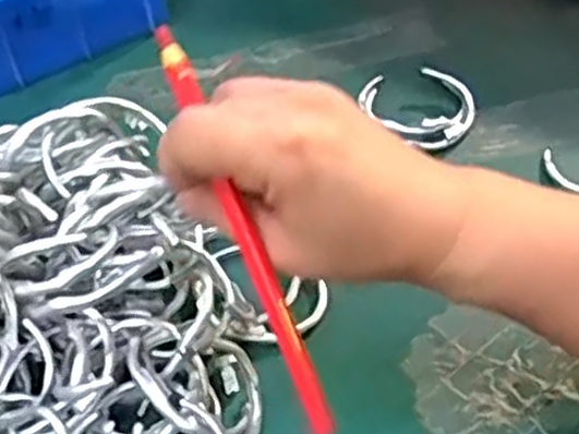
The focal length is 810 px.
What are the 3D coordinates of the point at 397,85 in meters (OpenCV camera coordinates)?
(0.067, -0.082, 0.504)

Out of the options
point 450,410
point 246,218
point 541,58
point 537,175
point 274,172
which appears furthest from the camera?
point 541,58

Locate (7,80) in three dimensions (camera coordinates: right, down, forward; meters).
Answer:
(-0.173, -0.084, 0.510)

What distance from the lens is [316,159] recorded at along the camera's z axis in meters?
0.279

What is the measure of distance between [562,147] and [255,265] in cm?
24.1

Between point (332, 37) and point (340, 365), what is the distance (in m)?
0.260

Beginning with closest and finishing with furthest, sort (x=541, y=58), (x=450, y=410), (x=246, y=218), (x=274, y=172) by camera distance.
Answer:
(x=274, y=172)
(x=246, y=218)
(x=450, y=410)
(x=541, y=58)

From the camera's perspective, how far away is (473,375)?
37.3 cm

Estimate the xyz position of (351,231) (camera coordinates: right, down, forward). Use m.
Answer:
(0.022, 0.005, 0.291)

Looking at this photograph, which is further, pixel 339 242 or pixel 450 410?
pixel 450 410

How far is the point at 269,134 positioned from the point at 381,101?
22.8cm

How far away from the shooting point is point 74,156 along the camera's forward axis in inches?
15.70

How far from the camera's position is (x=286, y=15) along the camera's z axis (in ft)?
1.845

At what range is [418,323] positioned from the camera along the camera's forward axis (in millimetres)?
393

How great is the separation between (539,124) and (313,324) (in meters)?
0.197

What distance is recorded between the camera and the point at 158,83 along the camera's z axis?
1.710ft

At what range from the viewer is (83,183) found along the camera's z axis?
0.391m

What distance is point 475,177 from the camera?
312 millimetres

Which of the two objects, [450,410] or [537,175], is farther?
[537,175]

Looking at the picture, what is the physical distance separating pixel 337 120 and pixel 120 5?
27.9 cm

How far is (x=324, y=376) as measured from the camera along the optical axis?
14.71 inches

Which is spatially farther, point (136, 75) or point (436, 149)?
point (136, 75)

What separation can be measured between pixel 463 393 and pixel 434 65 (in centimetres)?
22.6
